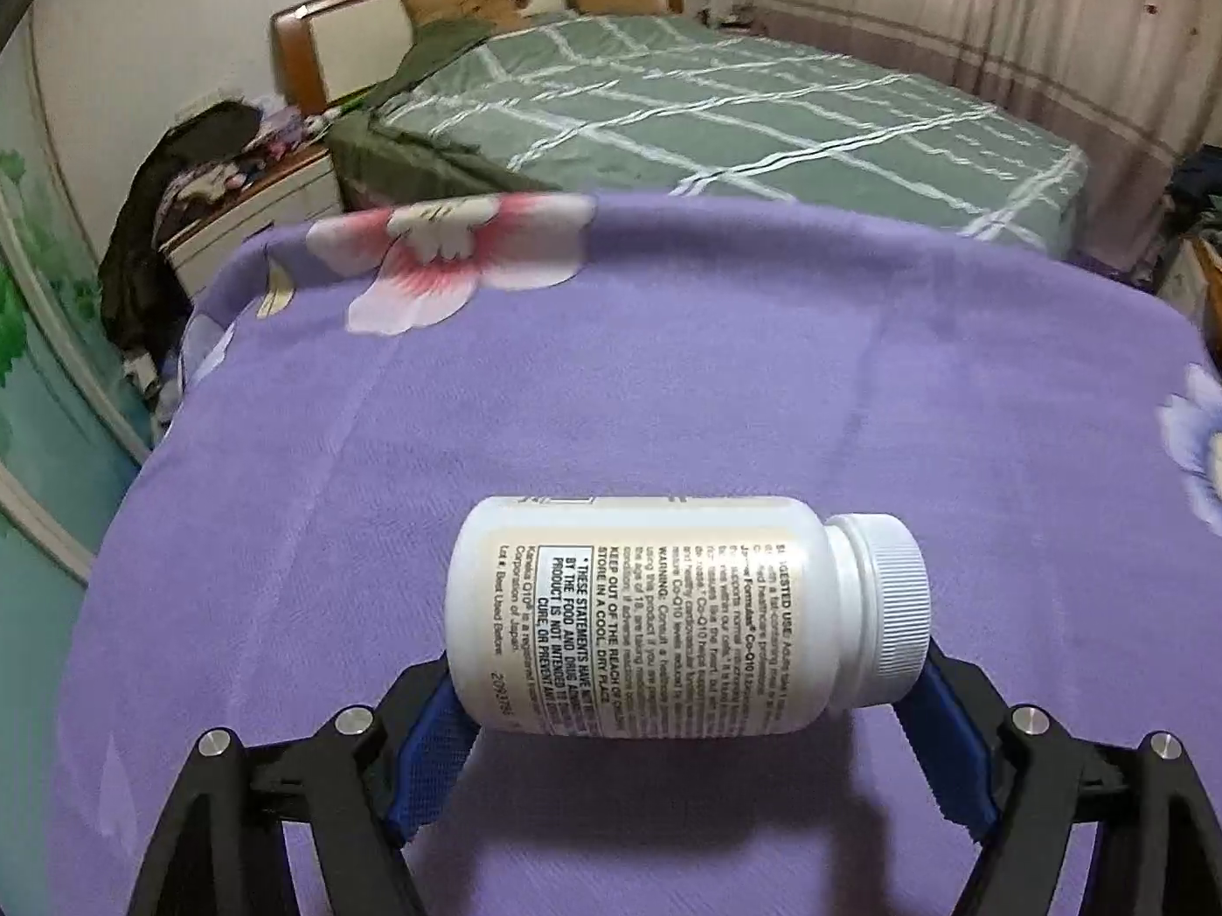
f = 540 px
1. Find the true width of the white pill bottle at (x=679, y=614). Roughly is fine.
42 millimetres
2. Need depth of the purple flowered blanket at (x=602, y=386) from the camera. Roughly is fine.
186 millimetres
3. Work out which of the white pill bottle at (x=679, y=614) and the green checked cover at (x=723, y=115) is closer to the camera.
the white pill bottle
